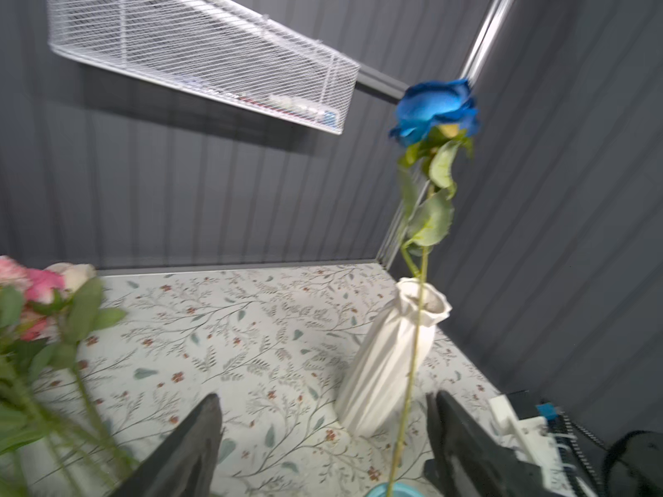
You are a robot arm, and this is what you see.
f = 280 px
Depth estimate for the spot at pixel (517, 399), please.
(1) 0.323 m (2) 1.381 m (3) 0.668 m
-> 1
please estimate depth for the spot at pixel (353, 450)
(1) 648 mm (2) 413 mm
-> 2
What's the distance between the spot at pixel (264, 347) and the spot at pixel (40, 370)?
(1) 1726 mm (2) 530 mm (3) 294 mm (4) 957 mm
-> 3
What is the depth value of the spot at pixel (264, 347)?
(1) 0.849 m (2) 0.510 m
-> 2
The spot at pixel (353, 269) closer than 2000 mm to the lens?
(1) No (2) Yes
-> 2
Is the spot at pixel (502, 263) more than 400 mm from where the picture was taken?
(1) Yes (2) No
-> 1
